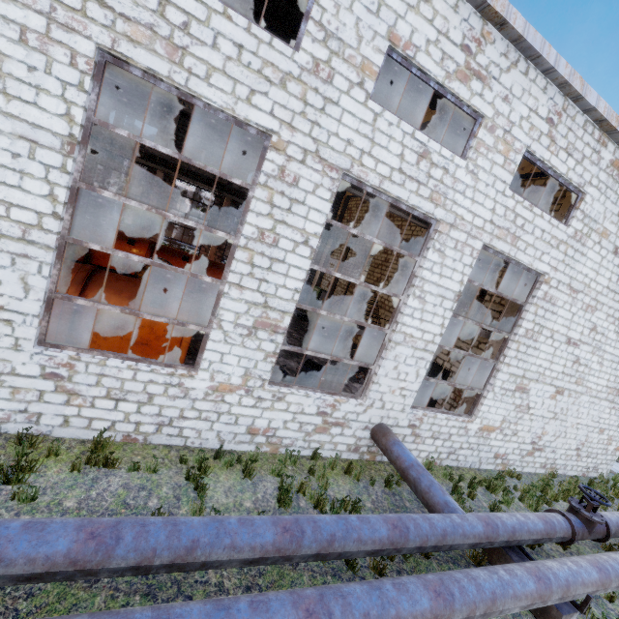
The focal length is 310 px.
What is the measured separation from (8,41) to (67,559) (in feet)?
22.5

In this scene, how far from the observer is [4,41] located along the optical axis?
4426 mm

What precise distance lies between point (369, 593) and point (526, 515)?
513 cm

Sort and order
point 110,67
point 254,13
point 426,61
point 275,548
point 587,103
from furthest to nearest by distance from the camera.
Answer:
point 254,13 > point 587,103 > point 426,61 > point 110,67 > point 275,548

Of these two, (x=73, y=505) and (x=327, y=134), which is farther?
(x=327, y=134)

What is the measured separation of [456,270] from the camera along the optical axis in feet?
27.1

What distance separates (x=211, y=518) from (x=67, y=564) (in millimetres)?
1544

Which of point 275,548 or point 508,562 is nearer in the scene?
point 275,548

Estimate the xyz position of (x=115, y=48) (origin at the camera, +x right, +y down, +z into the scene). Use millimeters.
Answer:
(-3030, -4073, 4836)

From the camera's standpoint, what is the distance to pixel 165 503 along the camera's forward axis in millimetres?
5602

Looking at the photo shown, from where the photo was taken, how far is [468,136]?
7461 mm

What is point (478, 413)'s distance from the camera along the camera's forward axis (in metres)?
10.3

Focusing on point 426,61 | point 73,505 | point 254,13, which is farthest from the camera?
point 254,13

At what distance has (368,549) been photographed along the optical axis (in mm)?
4871

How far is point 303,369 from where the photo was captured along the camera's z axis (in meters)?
10.5

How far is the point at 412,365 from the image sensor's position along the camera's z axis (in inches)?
343

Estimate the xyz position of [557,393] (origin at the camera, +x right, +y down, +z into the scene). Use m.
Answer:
(9.17, 3.09, 11.44)

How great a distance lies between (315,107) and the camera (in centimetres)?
602

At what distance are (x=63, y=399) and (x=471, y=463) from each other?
12143 mm

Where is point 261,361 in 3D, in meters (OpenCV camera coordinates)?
(-1.11, 1.19, 7.14)

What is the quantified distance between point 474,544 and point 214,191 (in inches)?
887

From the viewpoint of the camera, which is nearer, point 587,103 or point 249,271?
point 249,271

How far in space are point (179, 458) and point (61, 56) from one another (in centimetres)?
729
